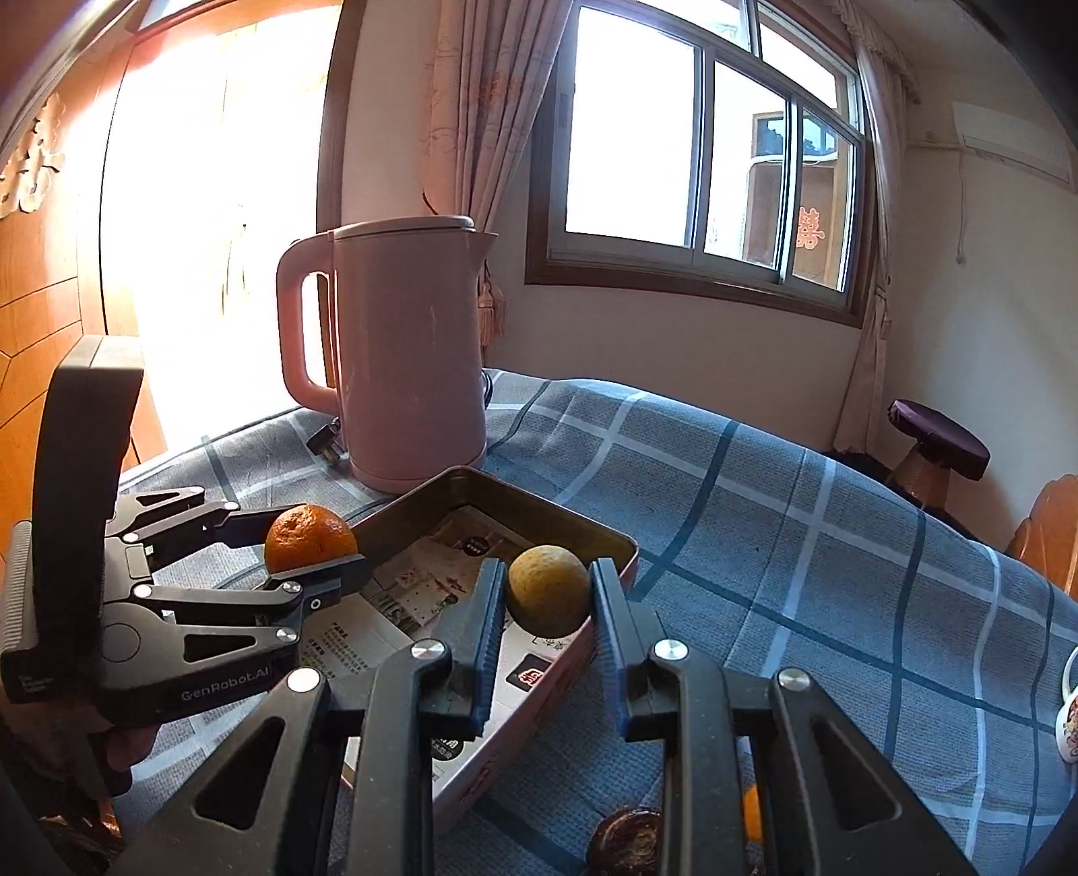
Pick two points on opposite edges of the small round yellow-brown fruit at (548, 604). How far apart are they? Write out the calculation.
Actual size ≈ 2.7 cm
Opposite edges: (545, 544), (551, 639)
Apparent size = √((551 − 545)² + (639 − 544)²) = 95 px
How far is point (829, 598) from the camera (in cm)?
25.4
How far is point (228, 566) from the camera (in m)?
0.241
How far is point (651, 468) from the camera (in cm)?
36.9
